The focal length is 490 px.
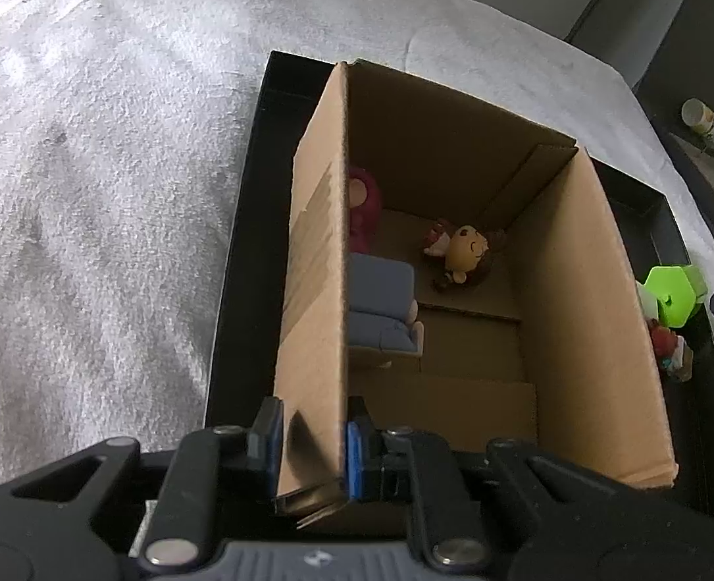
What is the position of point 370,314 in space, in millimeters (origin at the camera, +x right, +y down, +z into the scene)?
(6, 10, 211)

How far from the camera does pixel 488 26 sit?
59.6 centimetres

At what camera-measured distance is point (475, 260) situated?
10.59 inches

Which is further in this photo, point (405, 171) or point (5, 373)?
point (405, 171)

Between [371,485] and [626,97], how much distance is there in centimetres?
78.0

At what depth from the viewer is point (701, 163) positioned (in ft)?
2.449

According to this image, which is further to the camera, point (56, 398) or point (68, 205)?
point (68, 205)

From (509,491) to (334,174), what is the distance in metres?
0.142

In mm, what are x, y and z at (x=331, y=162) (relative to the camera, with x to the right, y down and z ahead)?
(-10, -53, 198)

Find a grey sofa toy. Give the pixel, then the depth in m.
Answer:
(382,307), 0.214 m

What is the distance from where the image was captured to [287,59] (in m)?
0.319

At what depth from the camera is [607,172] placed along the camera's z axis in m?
0.410

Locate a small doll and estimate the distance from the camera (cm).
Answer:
(464,254), 26.7 cm

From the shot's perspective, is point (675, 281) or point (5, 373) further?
point (675, 281)

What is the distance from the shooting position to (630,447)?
7.47 inches

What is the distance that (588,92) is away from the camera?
1.965 ft

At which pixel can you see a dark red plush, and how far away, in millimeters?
(362, 208), 253 millimeters

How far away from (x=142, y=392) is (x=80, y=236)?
0.093 m

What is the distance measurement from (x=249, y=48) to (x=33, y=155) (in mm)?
209

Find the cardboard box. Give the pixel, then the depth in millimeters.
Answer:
(455, 182), 286 millimeters

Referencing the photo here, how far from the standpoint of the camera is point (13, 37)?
0.987ft
